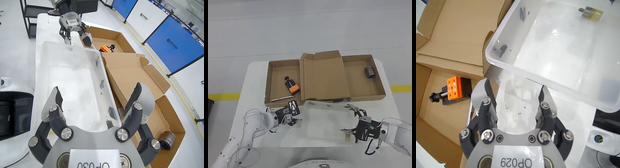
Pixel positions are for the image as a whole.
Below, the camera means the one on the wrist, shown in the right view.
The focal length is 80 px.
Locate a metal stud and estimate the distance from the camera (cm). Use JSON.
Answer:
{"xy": [591, 12], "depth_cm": 17.4}

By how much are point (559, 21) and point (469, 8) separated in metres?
0.28

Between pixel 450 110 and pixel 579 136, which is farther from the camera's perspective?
pixel 450 110

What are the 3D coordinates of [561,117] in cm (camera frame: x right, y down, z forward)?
(10.8, 7.3, 16.9)

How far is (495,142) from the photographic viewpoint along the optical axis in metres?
0.06

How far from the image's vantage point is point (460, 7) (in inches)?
9.02

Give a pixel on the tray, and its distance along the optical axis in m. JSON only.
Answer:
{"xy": [499, 63], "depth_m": 0.118}

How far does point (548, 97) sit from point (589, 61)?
17.5 cm

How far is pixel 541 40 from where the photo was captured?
8.11 inches

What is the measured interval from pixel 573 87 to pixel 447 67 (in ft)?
1.00

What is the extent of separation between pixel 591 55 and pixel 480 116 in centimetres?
26.6

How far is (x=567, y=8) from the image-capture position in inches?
8.11

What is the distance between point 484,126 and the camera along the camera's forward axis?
0.217 feet

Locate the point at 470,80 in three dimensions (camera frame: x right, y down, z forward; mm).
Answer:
(-136, -15, 235)

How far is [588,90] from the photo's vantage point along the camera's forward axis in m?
0.17

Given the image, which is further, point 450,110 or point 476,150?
point 450,110

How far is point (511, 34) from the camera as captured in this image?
163mm

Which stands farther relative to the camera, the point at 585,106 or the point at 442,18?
the point at 442,18

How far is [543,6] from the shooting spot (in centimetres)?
22.2
